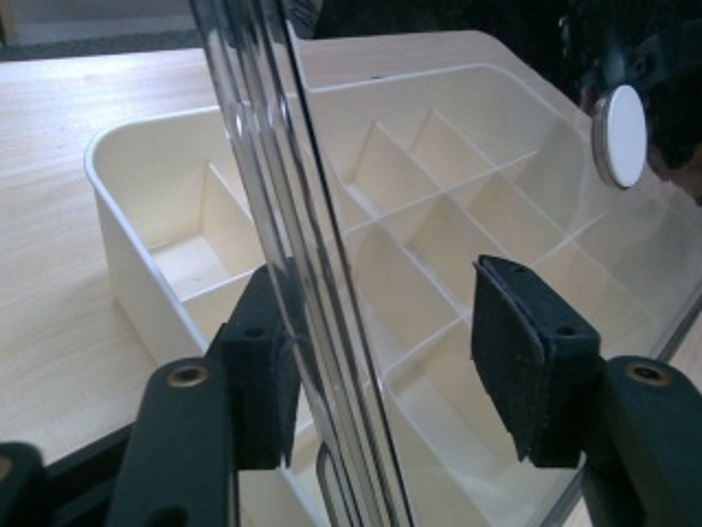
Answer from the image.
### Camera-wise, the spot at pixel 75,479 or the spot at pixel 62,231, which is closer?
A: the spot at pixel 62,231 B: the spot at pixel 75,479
B

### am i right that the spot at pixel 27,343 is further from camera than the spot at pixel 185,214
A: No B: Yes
A

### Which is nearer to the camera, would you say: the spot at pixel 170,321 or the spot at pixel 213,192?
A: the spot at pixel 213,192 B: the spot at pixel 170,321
B

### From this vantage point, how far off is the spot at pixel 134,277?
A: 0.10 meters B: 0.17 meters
B

